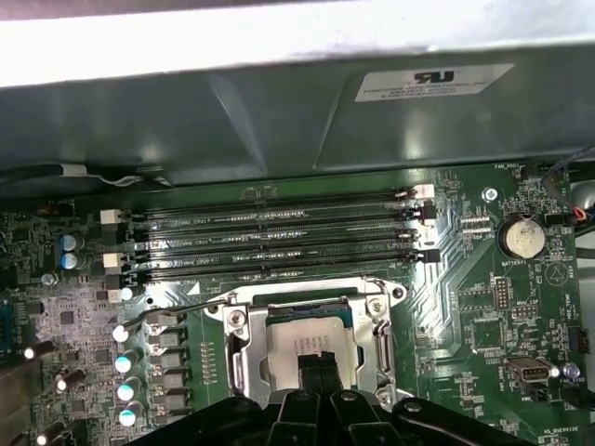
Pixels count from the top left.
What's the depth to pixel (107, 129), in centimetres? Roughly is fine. 10 centimetres
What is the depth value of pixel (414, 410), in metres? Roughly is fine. 0.11 metres
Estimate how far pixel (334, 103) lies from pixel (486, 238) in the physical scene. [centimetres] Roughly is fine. 14 centimetres
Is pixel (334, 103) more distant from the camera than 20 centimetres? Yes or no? no
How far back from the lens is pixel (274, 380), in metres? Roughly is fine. 0.18 metres
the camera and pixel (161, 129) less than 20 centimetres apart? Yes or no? yes
